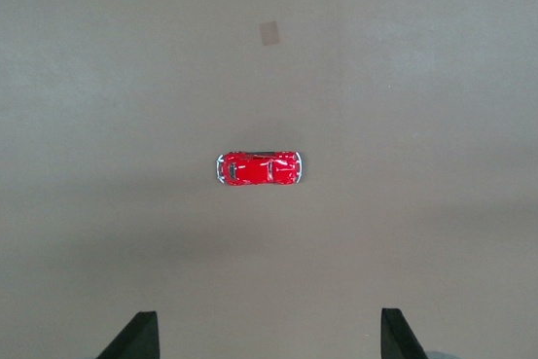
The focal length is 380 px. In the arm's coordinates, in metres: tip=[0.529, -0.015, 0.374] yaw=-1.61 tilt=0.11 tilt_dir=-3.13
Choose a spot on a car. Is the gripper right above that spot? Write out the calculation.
Car: pixel (239, 167)
Where the gripper would land: (286, 169)
Offset right in the image: about -0.064 m
Offset up in the image: about 0.004 m
Image right, in the arm's axes = (cos(yaw), sin(yaw)) = (cos(-1.61), sin(-1.61)) = (-0.039, -0.999)
Image up, in the arm's axes = (-sin(yaw), cos(yaw)) = (0.999, -0.039)
Move = offset right * image right + offset up * image up = -0.064 * (-0.039, -0.999) + 0.004 * (0.999, -0.039) = (0.006, 0.064) m
Target = tip + move = (0.529, -0.015) + (0.006, 0.064) = (0.535, 0.049) m
Length of the move = sqrt(0.006^2 + 0.064^2) = 0.064 m
Lined up (within 0.02 m)? 0.064 >= 0.02, so no
